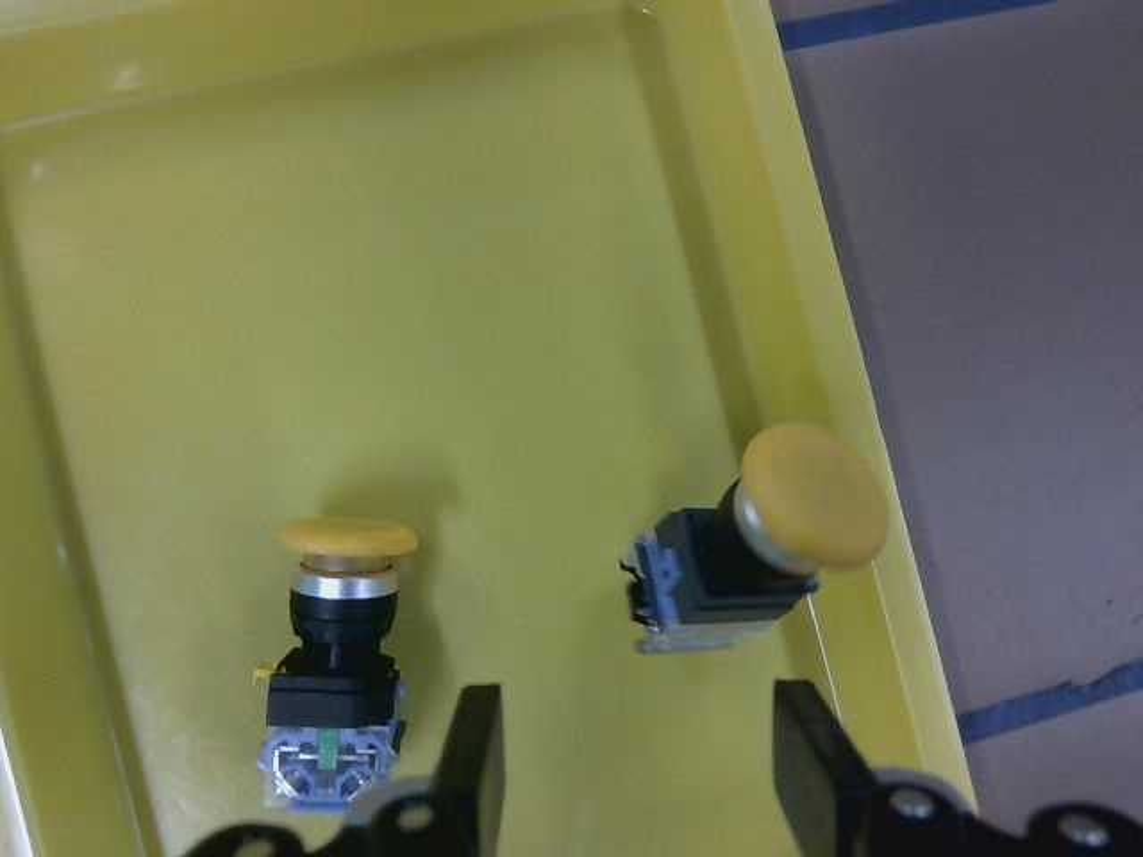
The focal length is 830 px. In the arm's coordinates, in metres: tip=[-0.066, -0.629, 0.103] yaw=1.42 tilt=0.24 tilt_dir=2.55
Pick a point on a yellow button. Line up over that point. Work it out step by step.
Yellow button: at (815, 495)
Where the gripper would land: (581, 648)
Gap right in the image ≈ 0.049 m
Gap up in the image ≈ 0.045 m
Image right, in the arm's axes = (cos(yaw), sin(yaw)) = (cos(1.42), sin(1.42)) = (0.150, 0.989)
Image up, in the arm's axes = (-sin(yaw), cos(yaw)) = (-0.989, 0.150)
Move = gap right × image right + gap up × image up = 0.049 × (0.150, 0.989) + 0.045 × (-0.989, 0.150) = (-0.037, 0.055) m
Goal = tip + move = (-0.066, -0.629) + (-0.037, 0.055) = (-0.103, -0.574) m
Distance to move = √((-0.037)² + 0.055²) = 0.066 m
Lined up before moving (within 0.02 m)? 0.066 ≥ 0.02, so no
